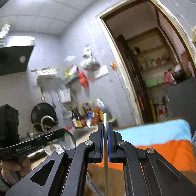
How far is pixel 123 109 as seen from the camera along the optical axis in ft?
2.917

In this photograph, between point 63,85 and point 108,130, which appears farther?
point 63,85

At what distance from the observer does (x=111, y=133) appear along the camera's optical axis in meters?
0.094

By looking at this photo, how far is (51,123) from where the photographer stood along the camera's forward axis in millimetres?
908

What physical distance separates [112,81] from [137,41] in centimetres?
166.6

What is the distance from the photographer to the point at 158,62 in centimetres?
158.6

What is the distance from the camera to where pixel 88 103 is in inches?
44.48

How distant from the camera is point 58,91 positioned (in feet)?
3.708

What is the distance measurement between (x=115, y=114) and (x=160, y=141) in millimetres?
666

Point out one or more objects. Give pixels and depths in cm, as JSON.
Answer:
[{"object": "pale wooden chopstick", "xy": [106, 158], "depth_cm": 8.9}]

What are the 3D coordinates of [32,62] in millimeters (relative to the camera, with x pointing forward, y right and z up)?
(901, -842, 457)

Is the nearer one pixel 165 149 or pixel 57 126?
pixel 165 149

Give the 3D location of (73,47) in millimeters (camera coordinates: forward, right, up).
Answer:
(1146, -357, 725)

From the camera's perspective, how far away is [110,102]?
37.98 inches

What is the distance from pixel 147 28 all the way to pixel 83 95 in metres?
2.026

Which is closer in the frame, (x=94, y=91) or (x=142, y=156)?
(x=142, y=156)

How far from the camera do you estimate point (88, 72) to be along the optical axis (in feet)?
3.479

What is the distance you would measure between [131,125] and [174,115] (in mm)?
795
